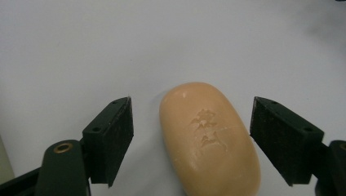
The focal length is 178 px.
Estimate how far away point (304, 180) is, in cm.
7.0
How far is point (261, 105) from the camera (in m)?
0.090
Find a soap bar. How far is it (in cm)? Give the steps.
Position in the image: (209, 138)
Opposite edges: (170, 158), (246, 129)
Size in the image = sqrt((246 - 170)**2 + (158 - 129)**2) = 81 px
Physical size ~ 5.5 cm
Distance = focal length * physical size / size in the image = 178 * 5.5 / 81 = 12.1 cm
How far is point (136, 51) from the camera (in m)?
0.183
